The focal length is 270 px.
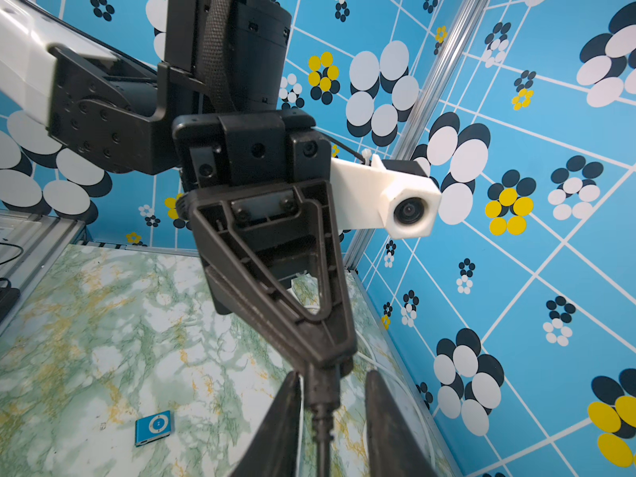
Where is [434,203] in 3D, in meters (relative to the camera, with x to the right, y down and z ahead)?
(0.071, -0.020, 0.158)

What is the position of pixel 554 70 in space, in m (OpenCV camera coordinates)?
(0.418, -0.278, 0.451)

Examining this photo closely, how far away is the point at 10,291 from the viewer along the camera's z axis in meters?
0.459

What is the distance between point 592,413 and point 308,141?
523 millimetres

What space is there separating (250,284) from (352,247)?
0.783 m

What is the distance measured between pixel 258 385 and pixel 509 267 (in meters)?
0.500

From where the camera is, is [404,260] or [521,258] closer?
[521,258]

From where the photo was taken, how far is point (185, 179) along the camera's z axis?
0.127m

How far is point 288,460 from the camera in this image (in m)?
0.068

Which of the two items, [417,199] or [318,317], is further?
[417,199]

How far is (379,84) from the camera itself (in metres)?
0.651

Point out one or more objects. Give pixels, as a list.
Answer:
- black cable [322, 433]

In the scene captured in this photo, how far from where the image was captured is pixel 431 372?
1.965ft

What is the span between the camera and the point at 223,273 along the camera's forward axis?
0.351ft

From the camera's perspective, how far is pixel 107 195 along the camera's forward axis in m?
0.618

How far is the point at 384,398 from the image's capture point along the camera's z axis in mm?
78

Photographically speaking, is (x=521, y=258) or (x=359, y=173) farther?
(x=521, y=258)

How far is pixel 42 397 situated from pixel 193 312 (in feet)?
0.745
